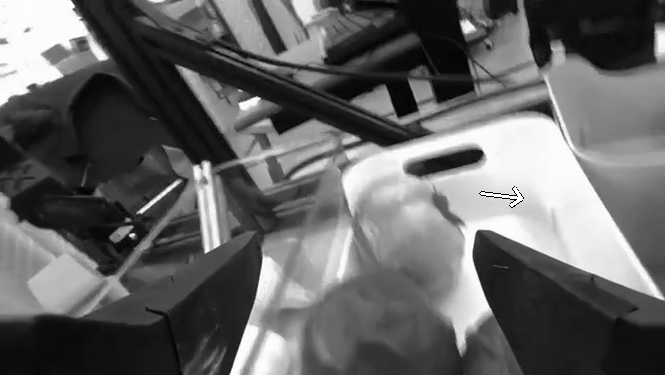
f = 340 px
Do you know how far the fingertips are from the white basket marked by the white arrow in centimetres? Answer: 19.1 cm
